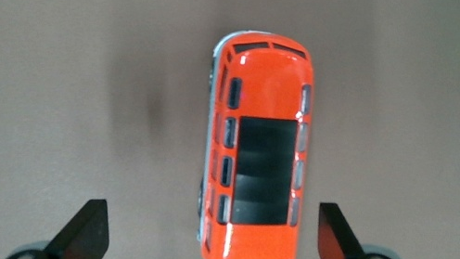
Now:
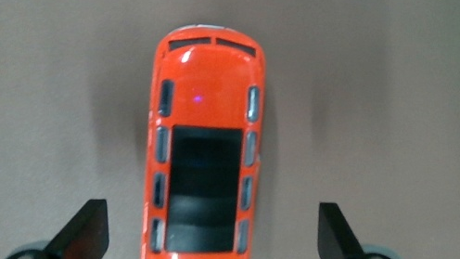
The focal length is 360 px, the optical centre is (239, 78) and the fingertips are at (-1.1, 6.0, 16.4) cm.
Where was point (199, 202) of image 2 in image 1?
[260, 182]
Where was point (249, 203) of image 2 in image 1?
[300, 184]
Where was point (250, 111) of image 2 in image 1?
[303, 106]
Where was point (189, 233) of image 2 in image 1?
[251, 208]
